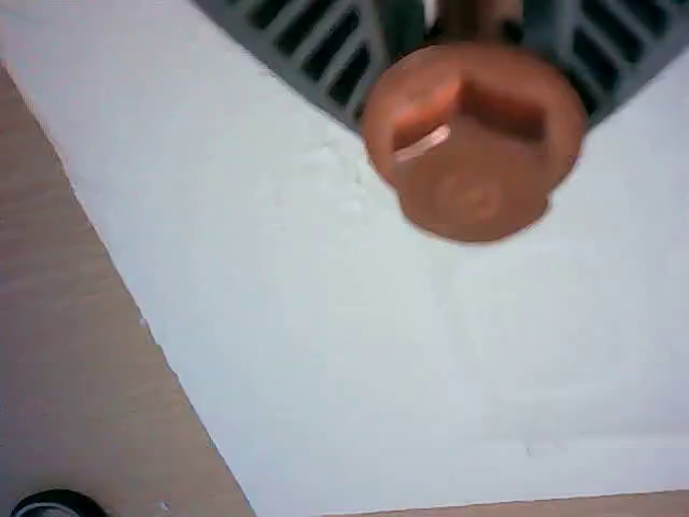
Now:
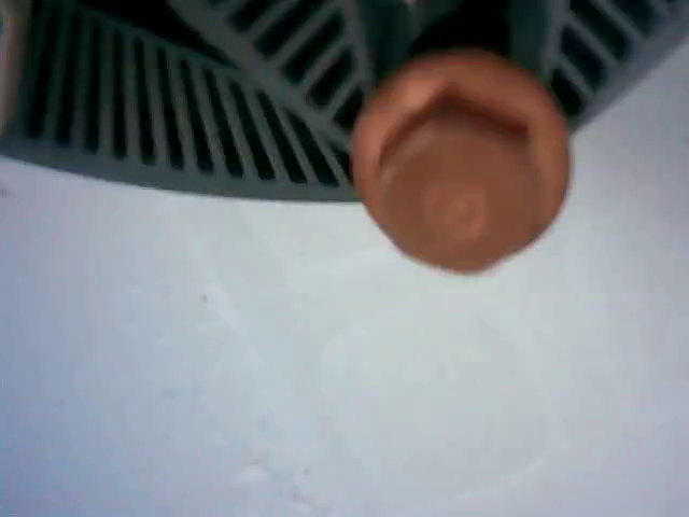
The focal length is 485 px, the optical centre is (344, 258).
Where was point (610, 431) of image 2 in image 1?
out of view
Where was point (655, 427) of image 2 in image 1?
out of view
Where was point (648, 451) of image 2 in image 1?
out of view
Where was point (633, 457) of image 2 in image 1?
out of view
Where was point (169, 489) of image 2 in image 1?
out of view
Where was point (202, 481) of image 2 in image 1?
out of view
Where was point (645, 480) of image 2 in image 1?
out of view
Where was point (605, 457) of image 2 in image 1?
out of view
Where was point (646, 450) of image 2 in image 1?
out of view
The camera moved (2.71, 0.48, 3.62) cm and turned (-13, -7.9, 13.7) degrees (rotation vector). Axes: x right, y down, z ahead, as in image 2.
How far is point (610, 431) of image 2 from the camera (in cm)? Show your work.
In image 1: out of view, so can't triangulate
Estimated depth ≈ 20.2 cm
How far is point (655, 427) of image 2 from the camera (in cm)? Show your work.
In image 1: out of view, so can't triangulate
Estimated depth ≈ 20.3 cm
